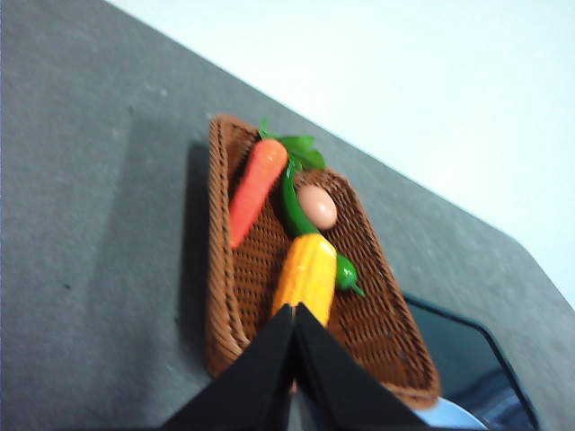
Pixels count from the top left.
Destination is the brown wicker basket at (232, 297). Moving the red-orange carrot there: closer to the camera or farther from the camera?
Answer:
closer
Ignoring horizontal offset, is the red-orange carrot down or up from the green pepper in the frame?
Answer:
up
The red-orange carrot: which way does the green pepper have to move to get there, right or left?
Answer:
left
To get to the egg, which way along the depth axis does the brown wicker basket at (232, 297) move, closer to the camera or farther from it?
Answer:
farther
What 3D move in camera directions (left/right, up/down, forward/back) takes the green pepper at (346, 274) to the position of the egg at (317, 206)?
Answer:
2.4 cm to the left / 6.6 cm up / 6.7 cm forward
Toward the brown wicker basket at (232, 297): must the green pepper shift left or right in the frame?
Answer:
left
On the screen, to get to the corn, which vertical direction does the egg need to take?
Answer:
down
